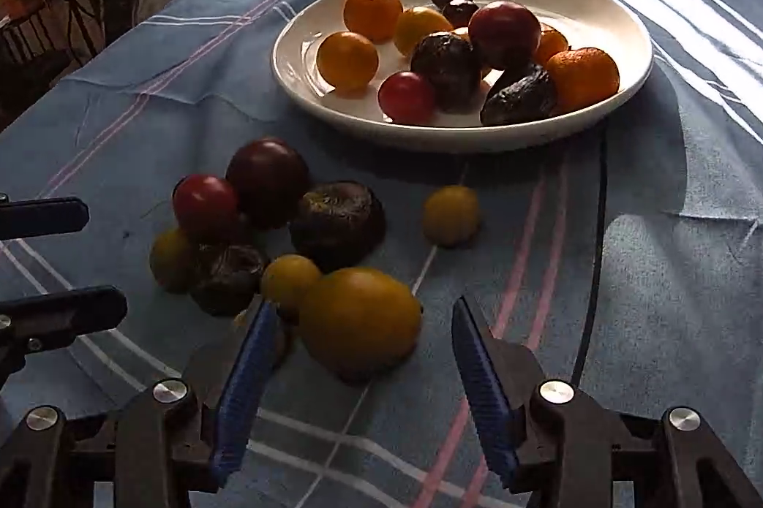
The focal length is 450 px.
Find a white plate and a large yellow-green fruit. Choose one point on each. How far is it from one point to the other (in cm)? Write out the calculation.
White plate: at (588, 16), depth: about 29.6 cm
Large yellow-green fruit: at (356, 316), depth: about 14.1 cm
Gap across the image: about 24.6 cm
Depth gap = 29.6 - 14.1 = 15.5 cm
Distance = sqrt(gap across the image^2 + depth gap^2) = sqrt(24.6^2 + 15.5^2) = 29.1 cm
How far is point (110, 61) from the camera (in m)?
0.429
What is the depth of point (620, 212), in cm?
18.0
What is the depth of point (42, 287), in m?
0.210
